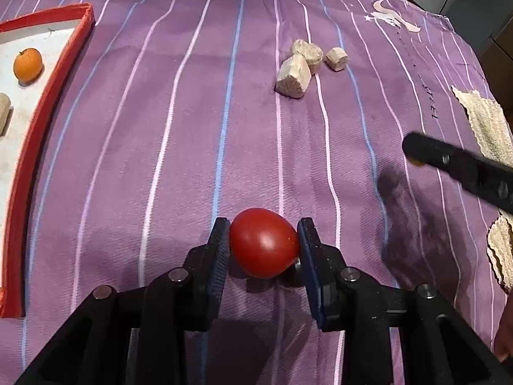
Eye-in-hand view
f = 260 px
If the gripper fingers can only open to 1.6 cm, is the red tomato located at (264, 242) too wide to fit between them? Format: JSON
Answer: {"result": true}
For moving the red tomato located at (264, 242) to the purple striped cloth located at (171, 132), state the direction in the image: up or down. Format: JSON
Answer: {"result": "up"}
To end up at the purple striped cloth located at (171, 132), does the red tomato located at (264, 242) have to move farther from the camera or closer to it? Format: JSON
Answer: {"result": "farther"}
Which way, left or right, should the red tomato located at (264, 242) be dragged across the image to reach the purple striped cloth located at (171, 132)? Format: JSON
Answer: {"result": "left"}
